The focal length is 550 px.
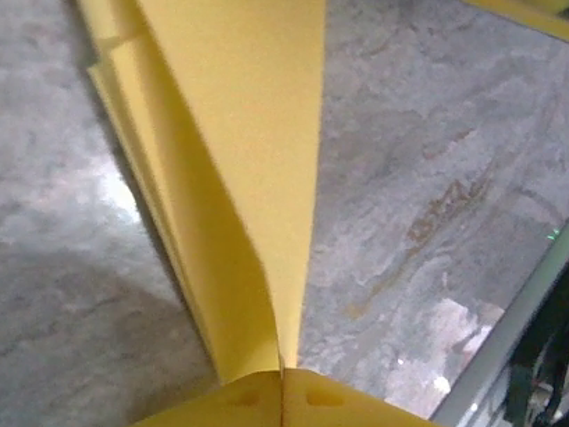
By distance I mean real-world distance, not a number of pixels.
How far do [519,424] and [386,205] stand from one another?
23.1 cm

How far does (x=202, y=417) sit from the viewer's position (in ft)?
0.24

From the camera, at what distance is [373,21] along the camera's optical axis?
94mm

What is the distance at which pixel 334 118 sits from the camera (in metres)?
0.09

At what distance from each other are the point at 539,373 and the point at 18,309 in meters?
0.28

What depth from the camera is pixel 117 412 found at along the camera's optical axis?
76 mm

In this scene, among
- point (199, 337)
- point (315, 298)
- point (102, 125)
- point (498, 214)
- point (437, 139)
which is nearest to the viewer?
point (102, 125)

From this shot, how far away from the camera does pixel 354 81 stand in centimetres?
9.5

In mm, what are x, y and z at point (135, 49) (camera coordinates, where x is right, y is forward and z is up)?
(-16, 59, 18)

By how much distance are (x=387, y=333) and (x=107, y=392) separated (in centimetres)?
8.3

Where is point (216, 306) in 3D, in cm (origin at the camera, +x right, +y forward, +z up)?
(-1.0, 8.2, -1.4)

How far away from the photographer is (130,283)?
7.1 centimetres

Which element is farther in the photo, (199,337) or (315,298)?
(315,298)

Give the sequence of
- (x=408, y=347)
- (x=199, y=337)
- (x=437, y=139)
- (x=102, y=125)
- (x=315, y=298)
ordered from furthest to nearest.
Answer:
(x=408, y=347) > (x=437, y=139) > (x=315, y=298) > (x=199, y=337) > (x=102, y=125)

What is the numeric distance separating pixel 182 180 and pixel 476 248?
127 mm

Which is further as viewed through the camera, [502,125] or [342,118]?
[502,125]

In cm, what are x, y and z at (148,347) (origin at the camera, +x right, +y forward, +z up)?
(-1.9, 7.7, -1.9)

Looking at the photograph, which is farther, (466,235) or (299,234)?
(466,235)

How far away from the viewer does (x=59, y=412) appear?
0.07 m

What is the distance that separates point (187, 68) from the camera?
0.214 feet

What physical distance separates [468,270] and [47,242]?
14.1cm

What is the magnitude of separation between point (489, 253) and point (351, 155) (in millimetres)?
103

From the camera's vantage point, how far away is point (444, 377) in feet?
0.61
